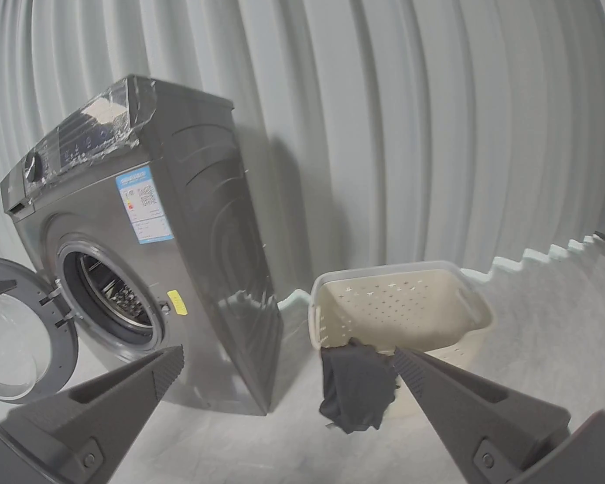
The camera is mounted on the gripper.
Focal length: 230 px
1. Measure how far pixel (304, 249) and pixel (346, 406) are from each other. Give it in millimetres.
606
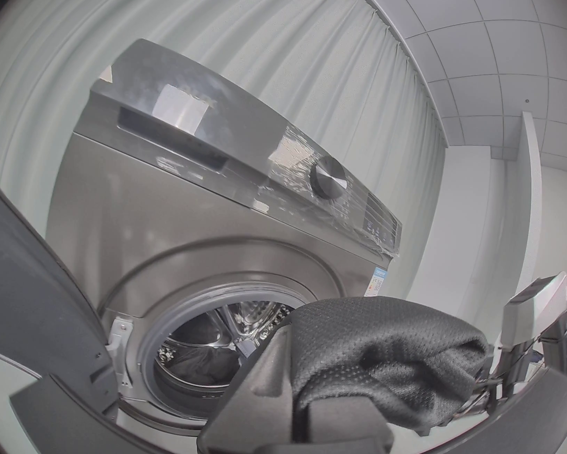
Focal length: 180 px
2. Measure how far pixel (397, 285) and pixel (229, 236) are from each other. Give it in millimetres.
2080
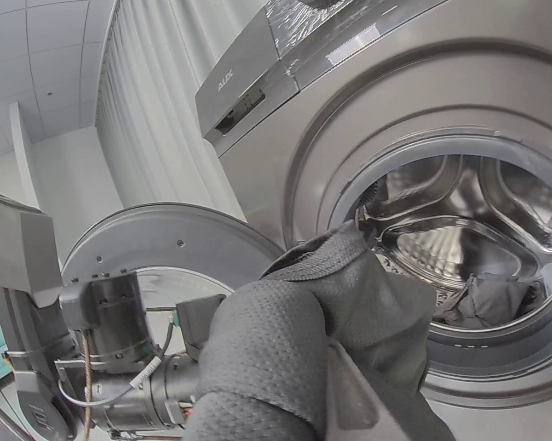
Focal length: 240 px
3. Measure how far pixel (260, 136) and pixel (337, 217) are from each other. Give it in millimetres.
145
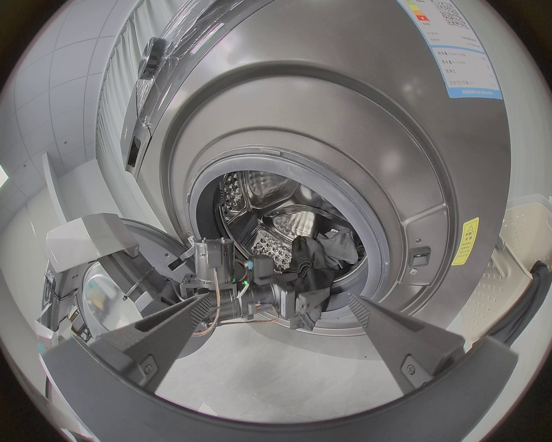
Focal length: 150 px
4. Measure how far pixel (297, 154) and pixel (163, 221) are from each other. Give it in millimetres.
359
